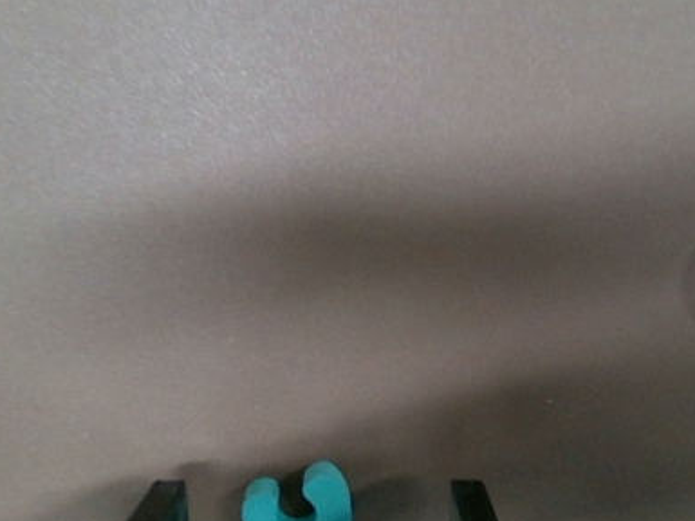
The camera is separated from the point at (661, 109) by 15.4 centimetres.
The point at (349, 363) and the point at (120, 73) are 8.1 centimetres apart.
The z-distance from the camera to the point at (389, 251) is 15.7 centimetres.
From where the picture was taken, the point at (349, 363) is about 16.1 centimetres away.
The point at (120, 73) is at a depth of 15.0 centimetres.
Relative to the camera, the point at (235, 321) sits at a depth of 15.9 centimetres.
